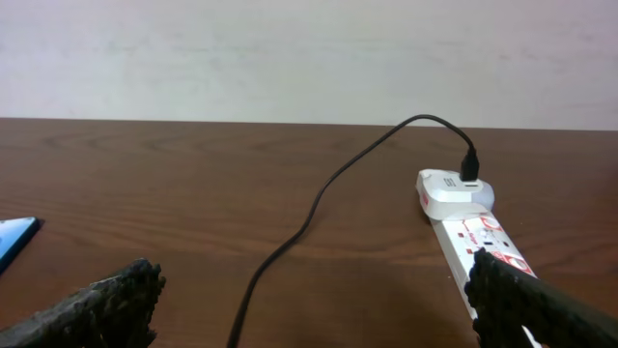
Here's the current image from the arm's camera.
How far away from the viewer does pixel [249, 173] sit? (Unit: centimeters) 46.7 centimeters.
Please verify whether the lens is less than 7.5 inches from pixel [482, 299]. yes
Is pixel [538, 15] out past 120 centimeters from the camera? no
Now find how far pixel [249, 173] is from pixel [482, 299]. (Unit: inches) Best guess: 15.9 inches.
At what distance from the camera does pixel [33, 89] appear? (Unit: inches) Looks like 25.1 inches.
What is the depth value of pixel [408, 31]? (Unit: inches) The depth is 20.9 inches.
